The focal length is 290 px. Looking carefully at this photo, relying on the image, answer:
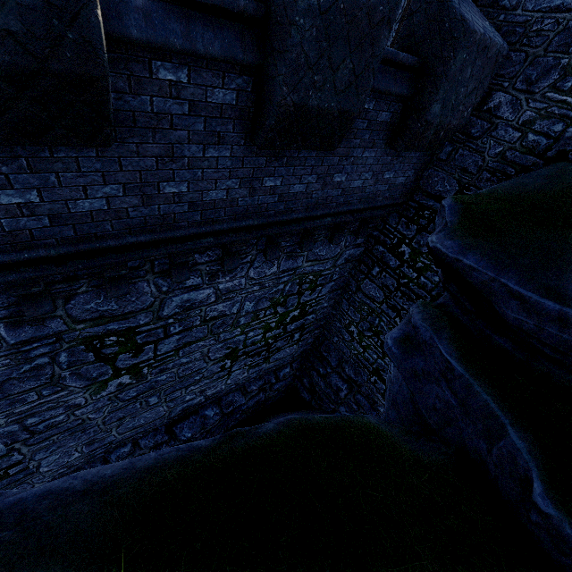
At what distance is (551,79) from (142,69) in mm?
6372

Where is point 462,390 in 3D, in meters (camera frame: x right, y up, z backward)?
(1.99, -1.17, -3.22)

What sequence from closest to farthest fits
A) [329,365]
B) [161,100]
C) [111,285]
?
[161,100], [111,285], [329,365]

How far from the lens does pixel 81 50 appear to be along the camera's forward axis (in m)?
2.01

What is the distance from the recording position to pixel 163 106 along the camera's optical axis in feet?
9.71

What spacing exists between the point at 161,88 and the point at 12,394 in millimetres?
5621

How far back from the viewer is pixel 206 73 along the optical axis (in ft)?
9.79

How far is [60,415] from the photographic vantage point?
603cm

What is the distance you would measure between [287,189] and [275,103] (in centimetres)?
162

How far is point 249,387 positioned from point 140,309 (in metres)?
6.66

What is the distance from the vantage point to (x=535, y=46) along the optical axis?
16.0 ft

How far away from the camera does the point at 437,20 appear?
4.29m

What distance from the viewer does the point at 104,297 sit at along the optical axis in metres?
4.70

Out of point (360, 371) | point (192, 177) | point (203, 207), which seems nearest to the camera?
point (192, 177)

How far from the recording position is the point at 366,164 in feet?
17.8

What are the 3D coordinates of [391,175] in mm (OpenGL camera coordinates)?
(2255, 2370, -6141)

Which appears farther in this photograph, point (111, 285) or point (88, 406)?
point (88, 406)

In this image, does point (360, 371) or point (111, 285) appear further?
point (360, 371)

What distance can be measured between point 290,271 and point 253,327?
6.85 feet

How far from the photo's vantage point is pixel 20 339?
4.35 meters

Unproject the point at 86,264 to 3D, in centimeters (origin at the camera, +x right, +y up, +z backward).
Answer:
(-258, 28, -370)

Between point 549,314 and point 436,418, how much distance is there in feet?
5.45

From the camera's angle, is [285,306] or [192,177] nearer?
[192,177]
